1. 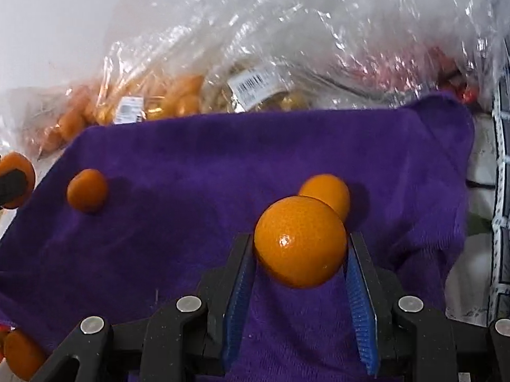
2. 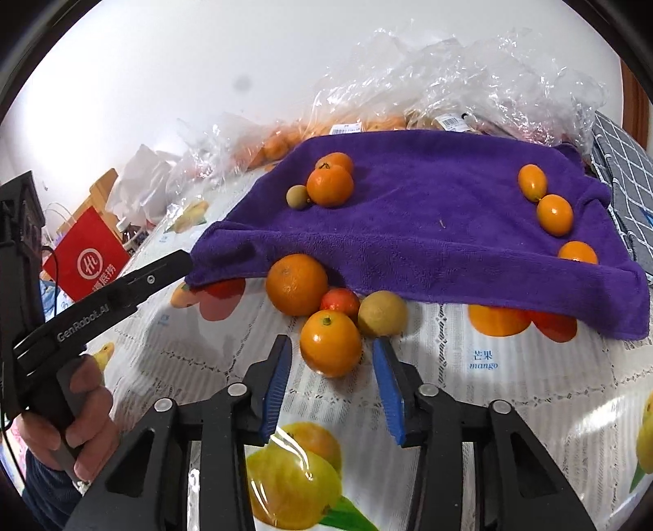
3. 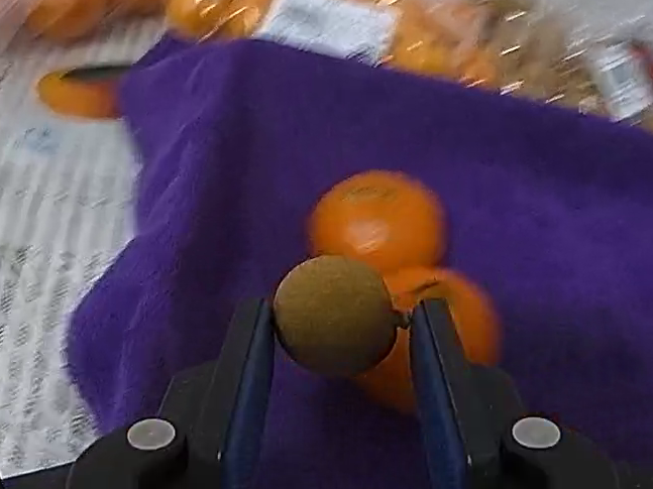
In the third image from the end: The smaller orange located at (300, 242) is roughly 3.3 cm across.
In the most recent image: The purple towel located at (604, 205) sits 26.2 cm from the camera.
